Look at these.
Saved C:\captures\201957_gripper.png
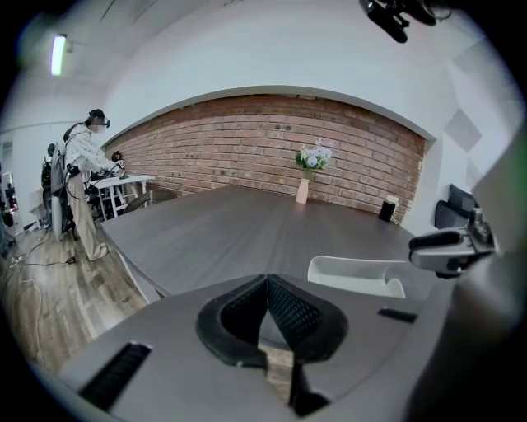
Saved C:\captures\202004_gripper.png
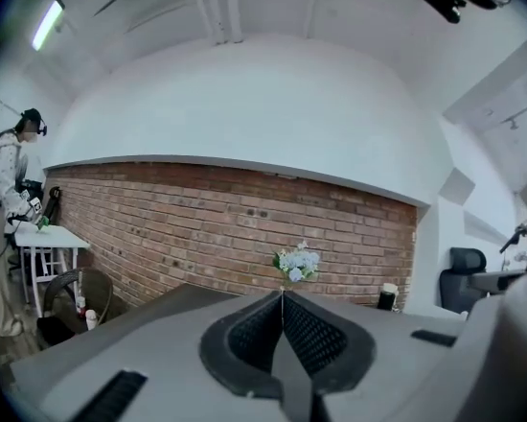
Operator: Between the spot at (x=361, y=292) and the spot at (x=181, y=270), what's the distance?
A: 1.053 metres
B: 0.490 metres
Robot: A
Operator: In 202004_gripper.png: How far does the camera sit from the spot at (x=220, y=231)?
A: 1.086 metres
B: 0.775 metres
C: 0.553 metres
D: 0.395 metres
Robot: B
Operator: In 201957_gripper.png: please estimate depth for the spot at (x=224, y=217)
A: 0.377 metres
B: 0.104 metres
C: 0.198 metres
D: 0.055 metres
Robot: A
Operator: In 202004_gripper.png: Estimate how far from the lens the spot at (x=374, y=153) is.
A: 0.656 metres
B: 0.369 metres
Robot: A
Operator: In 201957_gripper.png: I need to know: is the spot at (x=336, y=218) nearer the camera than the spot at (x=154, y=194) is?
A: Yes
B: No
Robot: A
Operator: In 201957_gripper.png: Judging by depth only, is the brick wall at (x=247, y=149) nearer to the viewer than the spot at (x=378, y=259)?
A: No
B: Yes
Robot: A
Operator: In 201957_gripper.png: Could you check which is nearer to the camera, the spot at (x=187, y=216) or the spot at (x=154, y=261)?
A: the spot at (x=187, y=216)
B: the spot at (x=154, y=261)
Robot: B
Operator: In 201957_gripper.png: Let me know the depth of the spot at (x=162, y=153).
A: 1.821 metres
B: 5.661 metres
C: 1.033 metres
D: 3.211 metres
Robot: C
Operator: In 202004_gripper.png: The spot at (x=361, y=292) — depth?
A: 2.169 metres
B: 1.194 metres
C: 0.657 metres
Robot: C
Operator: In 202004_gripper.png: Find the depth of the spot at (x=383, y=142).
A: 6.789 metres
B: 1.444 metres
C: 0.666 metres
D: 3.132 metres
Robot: C
